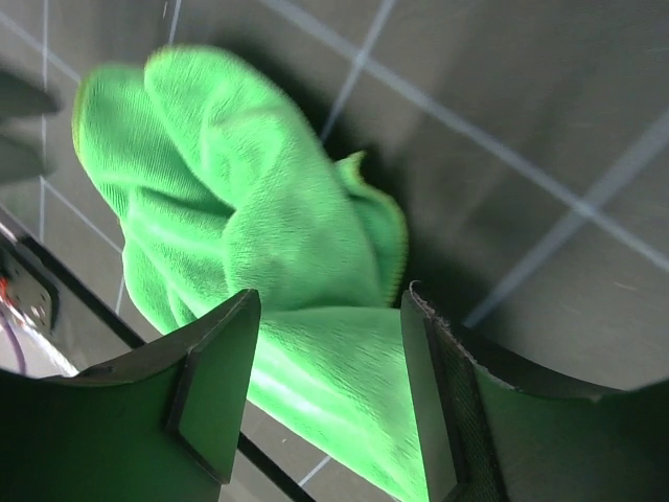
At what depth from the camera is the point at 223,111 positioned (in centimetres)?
17.9

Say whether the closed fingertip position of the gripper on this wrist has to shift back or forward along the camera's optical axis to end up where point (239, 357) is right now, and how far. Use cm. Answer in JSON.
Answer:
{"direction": "back", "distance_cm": 3.0}

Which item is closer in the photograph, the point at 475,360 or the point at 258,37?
the point at 475,360

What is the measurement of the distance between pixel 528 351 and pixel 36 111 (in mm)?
273

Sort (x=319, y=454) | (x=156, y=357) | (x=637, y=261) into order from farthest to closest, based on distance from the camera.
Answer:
(x=319, y=454) > (x=637, y=261) > (x=156, y=357)

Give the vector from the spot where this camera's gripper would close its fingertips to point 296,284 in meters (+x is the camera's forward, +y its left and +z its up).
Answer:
(0.025, 0.014, 0.003)

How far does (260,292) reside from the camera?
0.17 m

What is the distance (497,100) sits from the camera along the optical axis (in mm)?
155

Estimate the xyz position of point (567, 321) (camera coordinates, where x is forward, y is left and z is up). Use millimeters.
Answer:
(173, -98, -30)

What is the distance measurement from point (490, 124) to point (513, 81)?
0.02 metres

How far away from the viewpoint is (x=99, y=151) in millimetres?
208

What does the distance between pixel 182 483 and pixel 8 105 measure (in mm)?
217

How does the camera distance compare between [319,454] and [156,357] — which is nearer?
[156,357]

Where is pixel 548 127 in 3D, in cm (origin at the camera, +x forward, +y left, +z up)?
(15.0, -7.8, 4.6)

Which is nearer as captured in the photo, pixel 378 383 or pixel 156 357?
pixel 156 357

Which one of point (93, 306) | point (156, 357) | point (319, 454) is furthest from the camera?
point (93, 306)

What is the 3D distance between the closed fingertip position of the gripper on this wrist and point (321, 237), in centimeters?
3.3

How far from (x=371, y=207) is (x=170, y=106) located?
0.339ft

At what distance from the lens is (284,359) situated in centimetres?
16.9

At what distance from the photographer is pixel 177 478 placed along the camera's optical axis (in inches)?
3.11

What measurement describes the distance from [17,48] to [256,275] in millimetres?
269

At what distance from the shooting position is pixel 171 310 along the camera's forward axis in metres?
0.28

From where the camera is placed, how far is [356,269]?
7.08 inches

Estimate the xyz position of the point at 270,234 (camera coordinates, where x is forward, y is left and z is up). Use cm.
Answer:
(16.9, 2.7, 0.6)

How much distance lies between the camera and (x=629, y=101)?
13.6 centimetres

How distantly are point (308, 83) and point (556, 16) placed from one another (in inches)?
4.00

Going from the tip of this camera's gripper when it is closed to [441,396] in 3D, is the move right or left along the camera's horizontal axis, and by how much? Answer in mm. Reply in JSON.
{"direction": "right", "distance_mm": 28}
